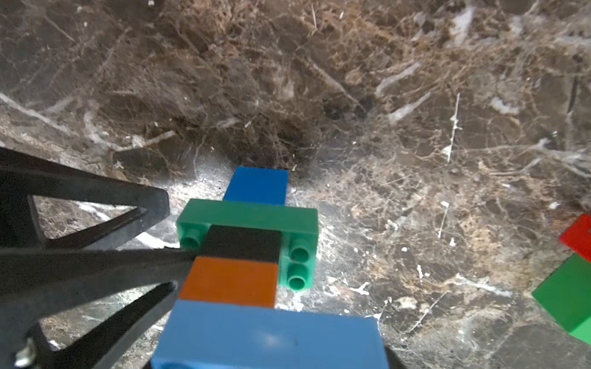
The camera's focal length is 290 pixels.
What's farther from the viewpoint: point <13, 220> or the pale-blue oblong plastic brick located at <271, 342>? Reply in plain English.
Point <13, 220> sits farther back.

What's farther from the viewpoint: point <323, 305> or point <16, 314>? Reply in plain English.
Point <323, 305> sits farther back.

What's farther from the viewpoint: point <22, 270> or point <50, 190>? Reply in plain English.
Point <50, 190> sits farther back.

